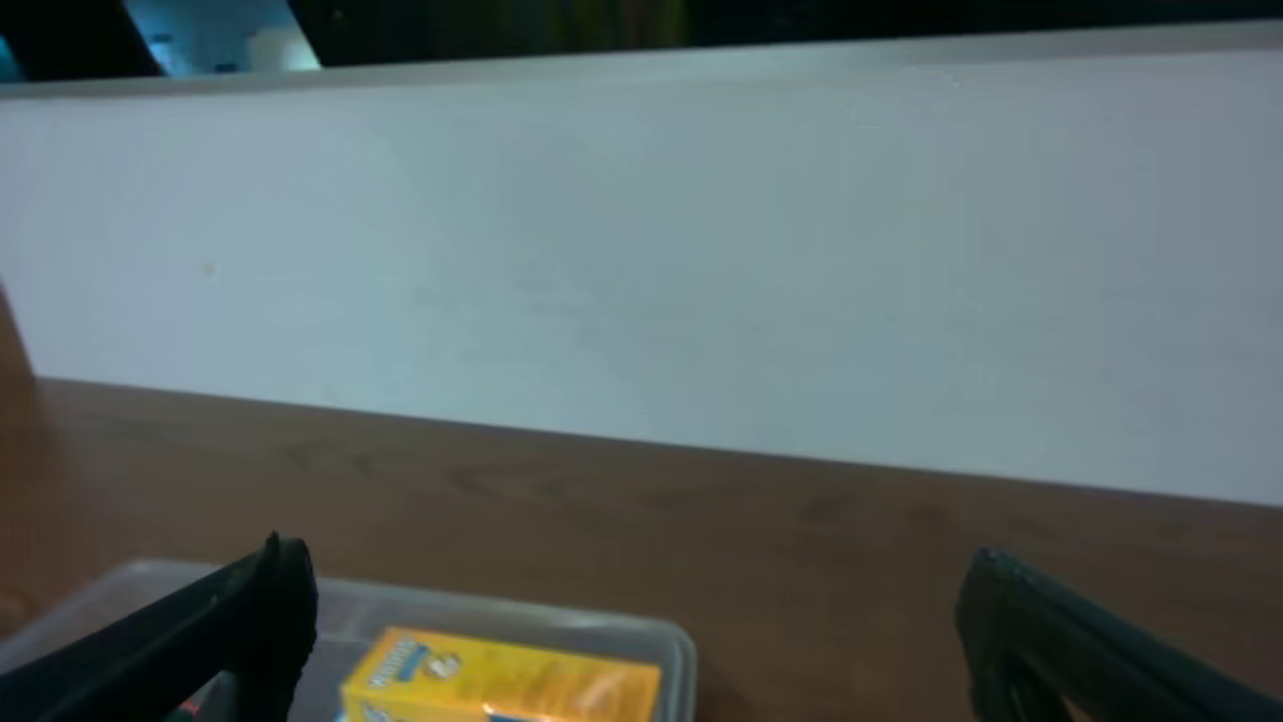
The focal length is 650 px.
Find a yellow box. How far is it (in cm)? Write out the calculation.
Position in the image: (430, 678)
Edges: (351, 674), (658, 674)
Span in the image = 658 - 351 = 307 px
Actual span ≈ 14.2 cm
Depth = focal length · actual span / span in the image = 650 · 14.2 / 307 = 30.1 cm
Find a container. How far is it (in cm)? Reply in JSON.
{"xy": [363, 608], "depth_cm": 33.3}
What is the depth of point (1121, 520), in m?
0.53
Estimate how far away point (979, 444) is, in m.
0.59
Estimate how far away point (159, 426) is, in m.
0.74
